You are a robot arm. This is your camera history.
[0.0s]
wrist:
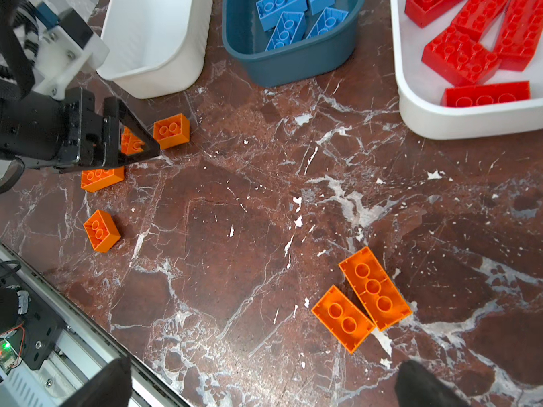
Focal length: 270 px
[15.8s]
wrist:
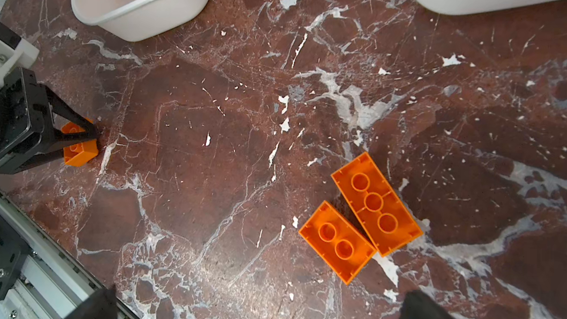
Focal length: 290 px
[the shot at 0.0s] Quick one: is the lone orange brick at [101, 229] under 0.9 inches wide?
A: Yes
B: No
B
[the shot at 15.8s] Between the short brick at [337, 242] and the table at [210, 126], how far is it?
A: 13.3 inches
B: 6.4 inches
B
